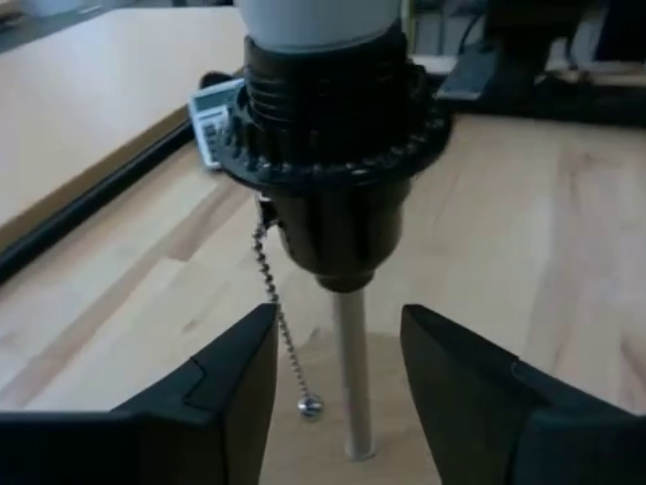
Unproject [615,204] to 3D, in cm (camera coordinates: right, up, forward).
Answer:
(25.2, 3.3, 38.7)

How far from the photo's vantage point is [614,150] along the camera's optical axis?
1.479 feet

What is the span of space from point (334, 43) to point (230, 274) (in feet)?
0.98

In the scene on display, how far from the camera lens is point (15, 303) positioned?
0.36m

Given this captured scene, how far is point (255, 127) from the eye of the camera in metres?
0.09

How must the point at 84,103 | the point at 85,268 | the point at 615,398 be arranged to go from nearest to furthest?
the point at 615,398
the point at 85,268
the point at 84,103

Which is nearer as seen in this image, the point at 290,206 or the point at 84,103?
the point at 290,206

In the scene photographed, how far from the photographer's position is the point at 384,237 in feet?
0.36

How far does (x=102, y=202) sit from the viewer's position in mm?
466

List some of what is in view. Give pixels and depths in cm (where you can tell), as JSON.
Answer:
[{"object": "thin rod", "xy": [349, 364]}, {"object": "bead chain", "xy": [277, 303]}, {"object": "black socket", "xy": [331, 121], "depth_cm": 8.8}]

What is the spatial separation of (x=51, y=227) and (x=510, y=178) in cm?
45.6

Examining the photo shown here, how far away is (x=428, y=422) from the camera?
90 millimetres

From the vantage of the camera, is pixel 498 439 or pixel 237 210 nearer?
pixel 498 439

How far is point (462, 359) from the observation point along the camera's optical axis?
75mm

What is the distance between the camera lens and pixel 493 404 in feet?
0.22

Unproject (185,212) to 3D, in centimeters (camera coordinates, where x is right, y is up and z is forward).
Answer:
(-14.3, 3.1, 44.3)

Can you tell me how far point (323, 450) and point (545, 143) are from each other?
1.297 ft

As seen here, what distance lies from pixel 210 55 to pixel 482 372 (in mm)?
879
